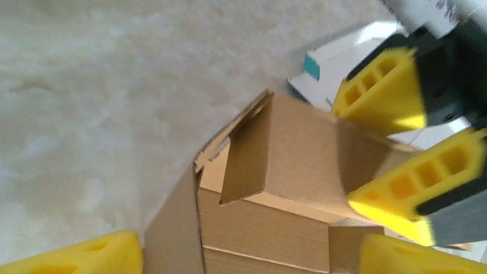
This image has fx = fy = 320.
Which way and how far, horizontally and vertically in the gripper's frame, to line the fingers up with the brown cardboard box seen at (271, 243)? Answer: right: 0.8 inches, then down: 5.4 inches
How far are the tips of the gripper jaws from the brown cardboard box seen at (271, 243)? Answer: ~7.8 inches
